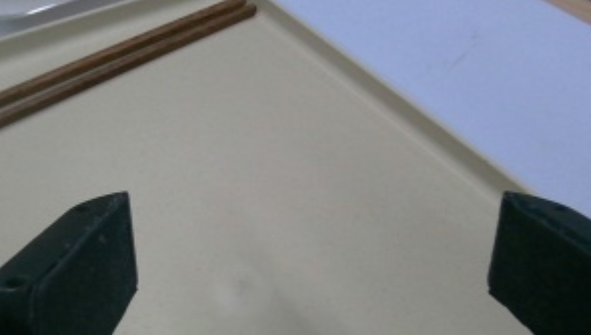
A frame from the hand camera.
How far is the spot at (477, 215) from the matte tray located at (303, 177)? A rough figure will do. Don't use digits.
nine centimetres

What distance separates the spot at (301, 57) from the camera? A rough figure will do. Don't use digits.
twenty-seven centimetres

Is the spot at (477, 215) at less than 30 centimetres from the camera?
yes

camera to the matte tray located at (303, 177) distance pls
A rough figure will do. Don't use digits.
twenty-one centimetres

